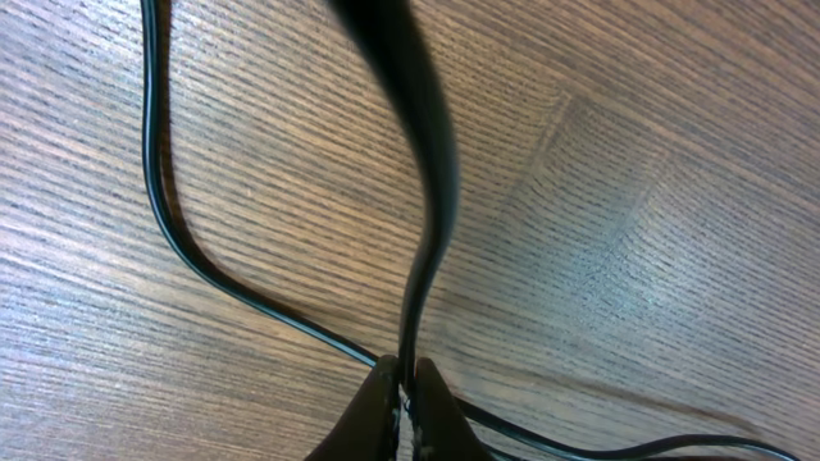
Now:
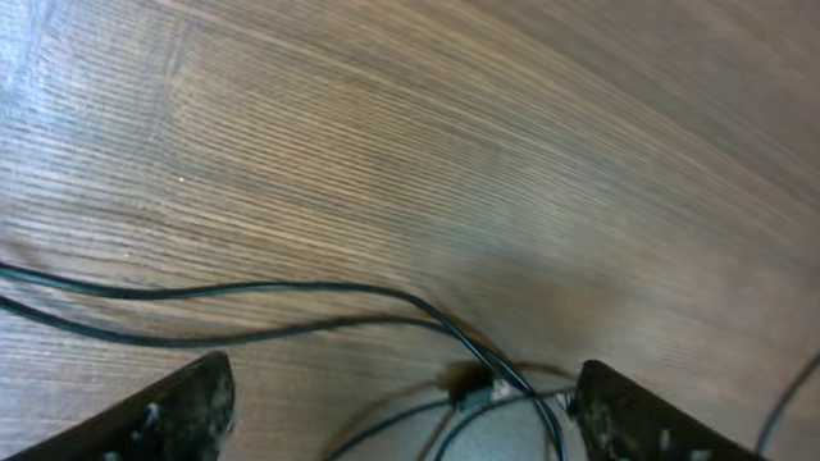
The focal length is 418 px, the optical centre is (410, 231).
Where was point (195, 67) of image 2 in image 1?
[660, 201]
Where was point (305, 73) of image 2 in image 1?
[761, 211]
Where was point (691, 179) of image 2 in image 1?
out of view
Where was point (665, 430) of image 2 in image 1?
on the gripper
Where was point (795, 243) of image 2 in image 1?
out of view
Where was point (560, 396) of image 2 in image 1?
out of view
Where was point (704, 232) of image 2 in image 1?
out of view
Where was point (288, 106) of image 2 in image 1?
[731, 246]
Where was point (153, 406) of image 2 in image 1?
on the gripper
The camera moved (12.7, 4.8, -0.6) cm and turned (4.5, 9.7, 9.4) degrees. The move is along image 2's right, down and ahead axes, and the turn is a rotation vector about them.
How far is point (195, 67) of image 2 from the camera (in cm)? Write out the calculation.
Same point in image 1: (660, 201)
Lens distortion: small
With the camera's turn undone = (660, 201) rotated by (-4.5, -9.7, -9.4) degrees = (566, 203)
Parallax in x = 566 − 195 = 371 px
Pixels from centre = 566 − 410 = 156 px
Depth = (focal length × move right − pixels from centre × move ahead) / parallax = (418 × 12.7 − 156 × (-0.6)) / 371 = (5308.6 − (-93.6)) / 371 = 5402.2 / 371 = 14.6 cm
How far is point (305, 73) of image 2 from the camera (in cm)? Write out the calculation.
Same point in image 1: (761, 211)
Lens distortion: small
With the camera's turn undone = (761, 211) rotated by (-4.5, -9.7, -9.4) degrees = (649, 199)
Parallax in x = 649 − 305 = 344 px
Pixels from centre = 649 − 410 = 239 px
Depth = (focal length × move right − pixels from centre × move ahead) / parallax = (418 × 12.7 − 239 × (-0.6)) / 344 = (5308.6 − (-143.4)) / 344 = 5452 / 344 = 15.8 cm
